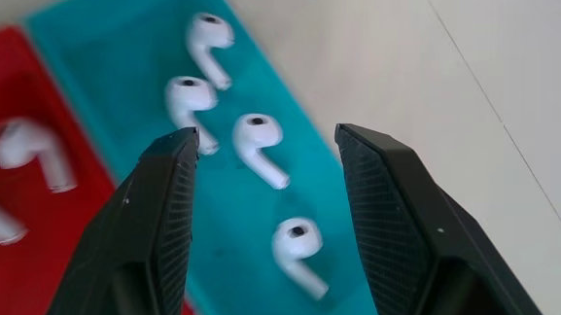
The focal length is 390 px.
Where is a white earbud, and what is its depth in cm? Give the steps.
Location: (210, 31)
Endpoints: (207, 78), (212, 15)
Apparent size = sqrt((212 - 207)^2 + (78 - 15)^2) = 63 px
Real size: about 2.9 cm
Distance = focal length * real size / apparent size = 390 * 2.9 / 63 = 18.0 cm
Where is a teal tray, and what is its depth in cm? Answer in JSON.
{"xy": [87, 52], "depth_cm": 16.4}
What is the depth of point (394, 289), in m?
0.069
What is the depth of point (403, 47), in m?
0.203
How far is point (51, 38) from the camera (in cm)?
15.2
